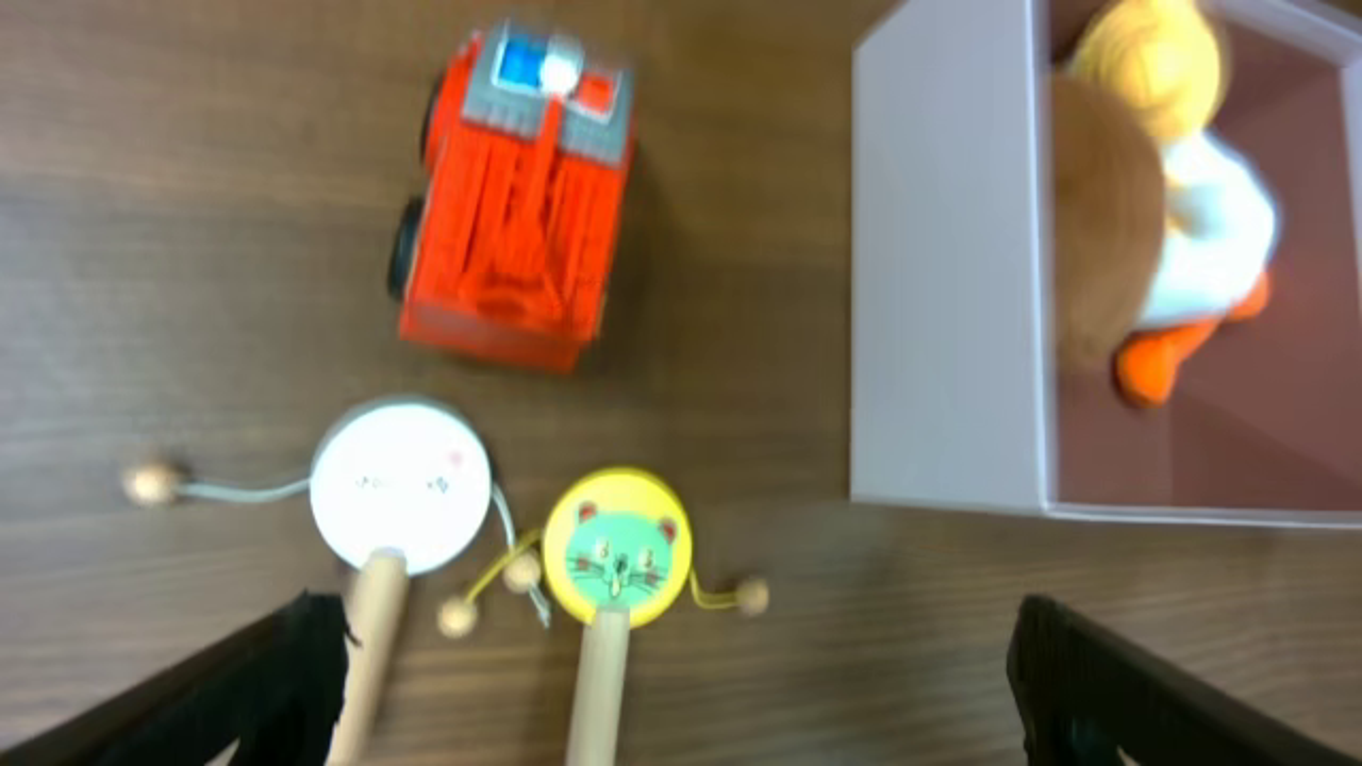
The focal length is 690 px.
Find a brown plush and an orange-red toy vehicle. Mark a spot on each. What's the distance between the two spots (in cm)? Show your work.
Brown plush: pixel (1103, 156), depth ≈ 21.4 cm
Orange-red toy vehicle: pixel (503, 252), depth ≈ 15.9 cm
Difference across the image ≈ 17.8 cm
Depth difference = 21.4 − 15.9 = 5.5 cm
Total distance = √(difference across the image² + depth difference²) = √(17.8² + 5.5²) = 18.6 cm
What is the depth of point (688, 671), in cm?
23.7
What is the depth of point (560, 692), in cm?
22.1
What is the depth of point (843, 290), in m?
0.277
